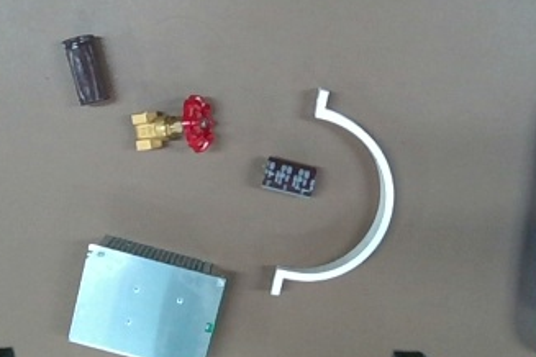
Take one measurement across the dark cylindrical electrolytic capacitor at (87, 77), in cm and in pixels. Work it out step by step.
Actual span ≈ 6.2 cm
Edges: (79, 36), (92, 103)
Span in the image = √((92 - 79)² + (103 - 36)²) = 68 px
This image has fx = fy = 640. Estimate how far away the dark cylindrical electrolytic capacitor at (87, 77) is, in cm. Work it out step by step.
Depth = focal length · actual span / span in the image = 640 · 6.2 / 68 = 58.4 cm
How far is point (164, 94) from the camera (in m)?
0.599
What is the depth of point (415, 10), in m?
0.582
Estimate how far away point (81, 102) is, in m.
0.581
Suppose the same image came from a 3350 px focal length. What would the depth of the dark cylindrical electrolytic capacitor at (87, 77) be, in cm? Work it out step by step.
Depth = focal length · actual span / span in the image = 3350 · 6.2 / 68 = 305.4 cm
